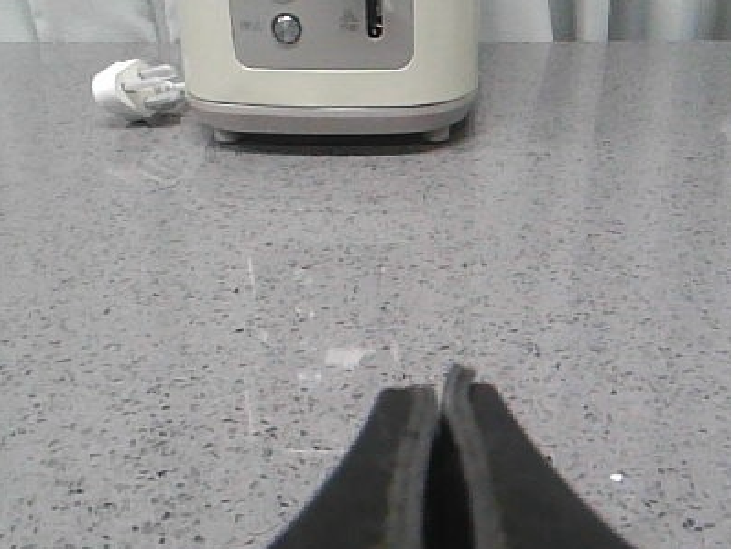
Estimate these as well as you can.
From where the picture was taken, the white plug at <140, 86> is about 48.6 cm away.
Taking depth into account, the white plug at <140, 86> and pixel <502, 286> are 25.7 cm apart.
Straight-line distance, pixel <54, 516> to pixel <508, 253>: 18.9 cm.
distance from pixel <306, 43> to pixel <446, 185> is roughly 9.3 cm
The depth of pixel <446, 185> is 41.2 cm.
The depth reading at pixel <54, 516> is 22.7 cm.
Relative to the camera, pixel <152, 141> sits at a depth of 47.5 cm.
